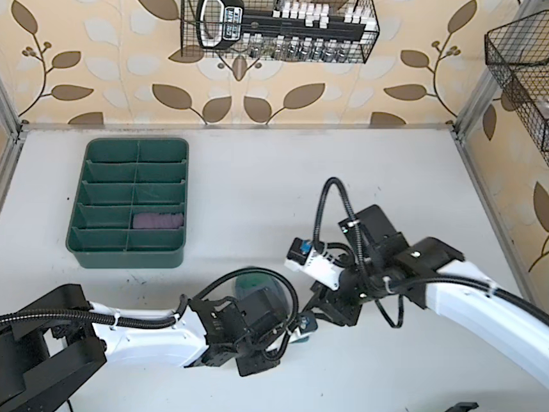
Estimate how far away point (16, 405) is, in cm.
43.5
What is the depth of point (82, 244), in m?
0.989
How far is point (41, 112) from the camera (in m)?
1.234
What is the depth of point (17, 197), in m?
1.110
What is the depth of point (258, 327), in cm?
67.2
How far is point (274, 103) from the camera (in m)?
1.210
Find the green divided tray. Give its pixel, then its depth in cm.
(131, 176), 104.8 cm
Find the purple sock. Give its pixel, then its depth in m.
(144, 220), 0.982 m
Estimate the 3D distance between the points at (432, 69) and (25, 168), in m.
1.019
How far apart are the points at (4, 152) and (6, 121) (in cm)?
8.2
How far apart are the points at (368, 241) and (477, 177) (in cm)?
69.0
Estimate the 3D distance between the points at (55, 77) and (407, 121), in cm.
90.9
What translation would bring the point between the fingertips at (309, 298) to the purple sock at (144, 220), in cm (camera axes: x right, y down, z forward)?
-31.0, -12.1, 16.1
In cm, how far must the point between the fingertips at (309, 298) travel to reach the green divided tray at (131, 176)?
46.6
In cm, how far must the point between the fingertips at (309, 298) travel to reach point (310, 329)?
8.5
